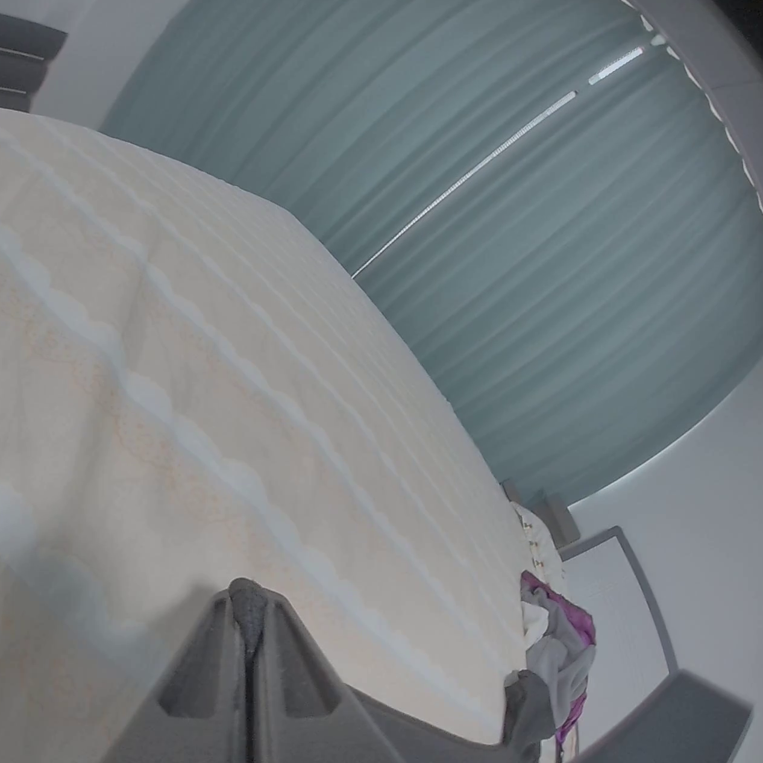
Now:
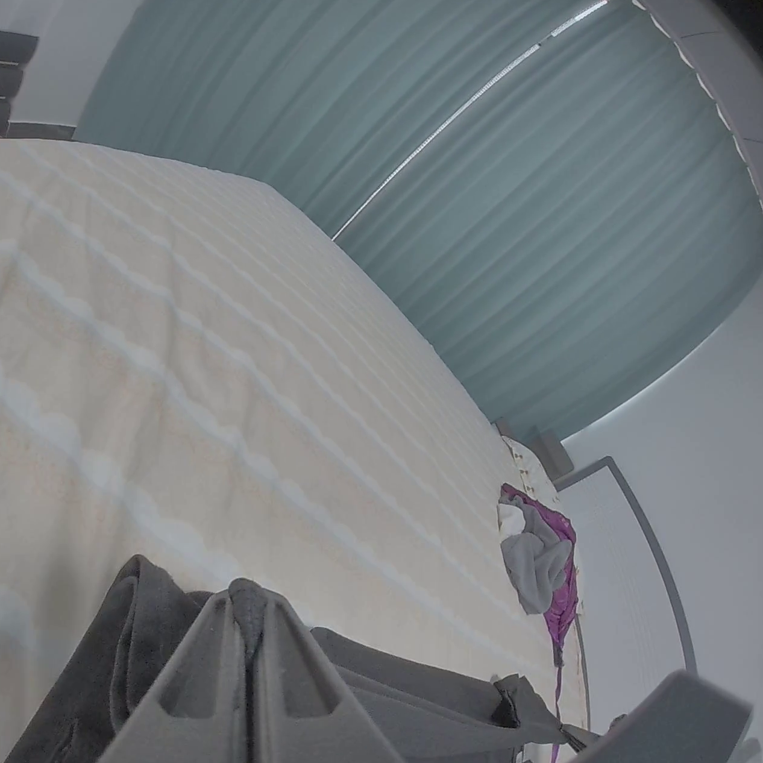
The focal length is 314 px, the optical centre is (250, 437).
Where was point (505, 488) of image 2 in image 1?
[525, 577]
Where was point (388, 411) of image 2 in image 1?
[431, 517]
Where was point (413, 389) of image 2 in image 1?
[446, 469]
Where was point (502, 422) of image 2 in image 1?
[510, 484]
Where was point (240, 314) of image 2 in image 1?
[244, 379]
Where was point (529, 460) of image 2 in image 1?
[539, 530]
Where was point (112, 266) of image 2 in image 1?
[15, 281]
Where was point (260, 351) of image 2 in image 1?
[272, 454]
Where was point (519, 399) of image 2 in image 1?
[530, 461]
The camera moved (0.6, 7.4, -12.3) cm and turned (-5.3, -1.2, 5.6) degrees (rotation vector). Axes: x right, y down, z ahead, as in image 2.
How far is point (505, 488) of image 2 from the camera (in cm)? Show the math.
Same point in image 1: (525, 577)
Lens distortion: too large to triangulate
Depth ≈ 67.6 cm
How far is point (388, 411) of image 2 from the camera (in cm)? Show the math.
Same point in image 1: (431, 517)
Lens distortion: too large to triangulate
Depth ≈ 41.9 cm
